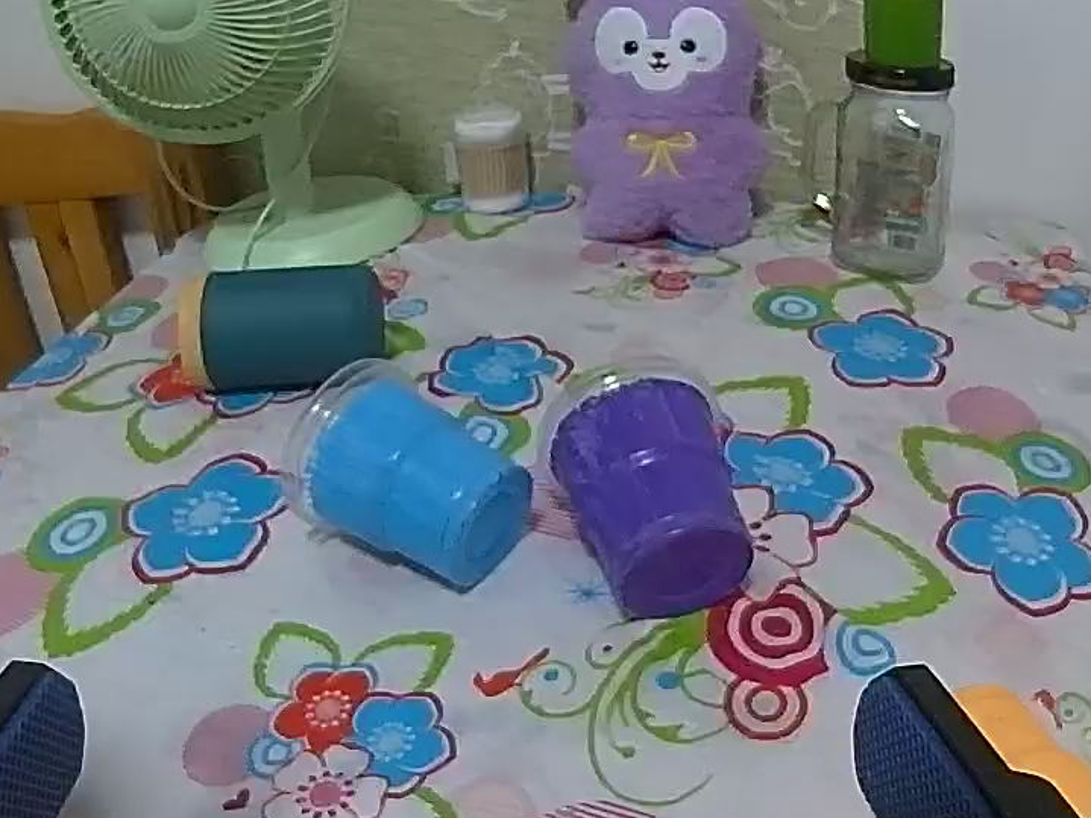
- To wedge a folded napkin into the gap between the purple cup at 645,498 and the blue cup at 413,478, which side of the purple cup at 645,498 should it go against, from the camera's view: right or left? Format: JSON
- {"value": "left"}
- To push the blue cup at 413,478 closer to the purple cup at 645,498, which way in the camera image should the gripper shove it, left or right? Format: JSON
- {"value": "right"}
